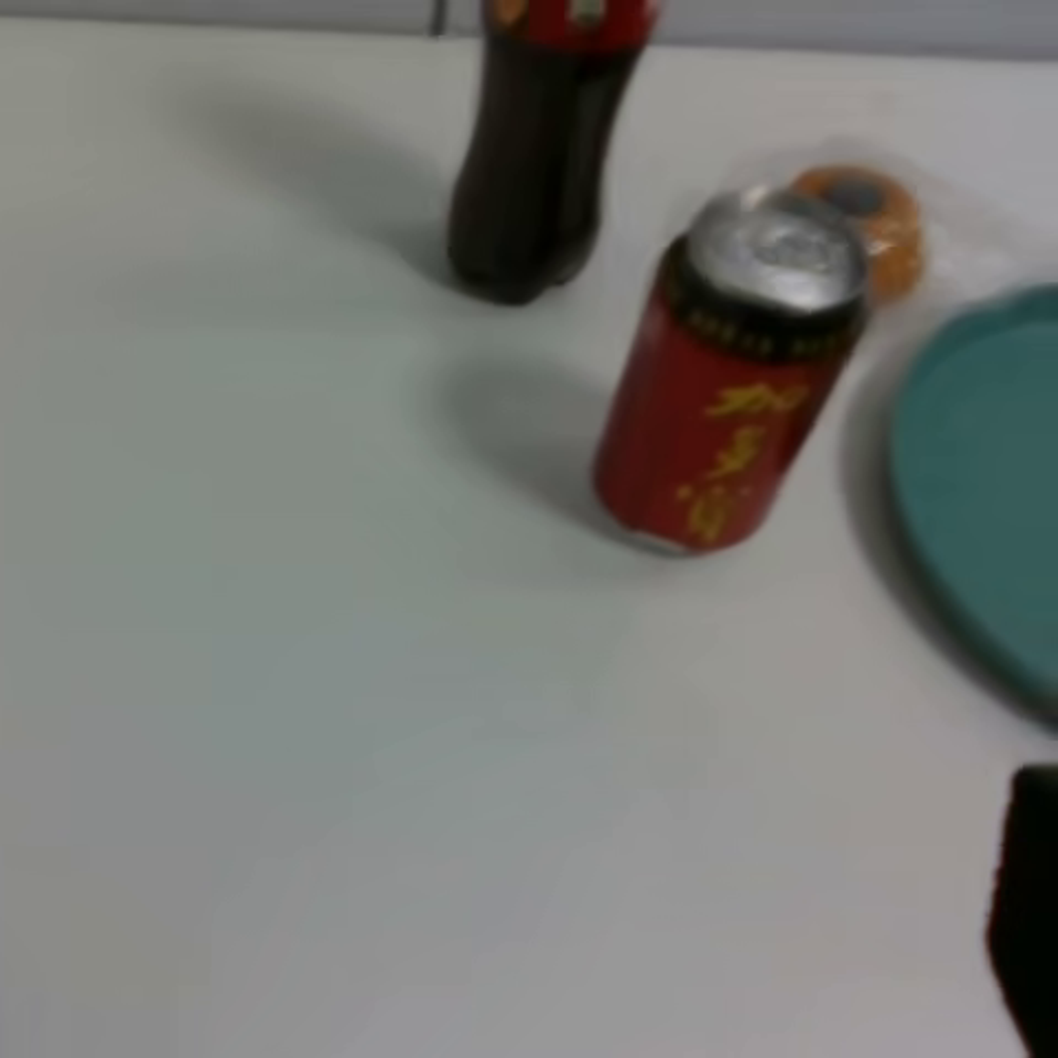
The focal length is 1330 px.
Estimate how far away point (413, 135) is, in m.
0.601
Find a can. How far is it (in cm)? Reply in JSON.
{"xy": [757, 307], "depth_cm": 38.4}
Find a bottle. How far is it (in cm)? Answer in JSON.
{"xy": [560, 56], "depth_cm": 43.2}
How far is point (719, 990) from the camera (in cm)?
37.5
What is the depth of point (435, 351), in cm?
52.0
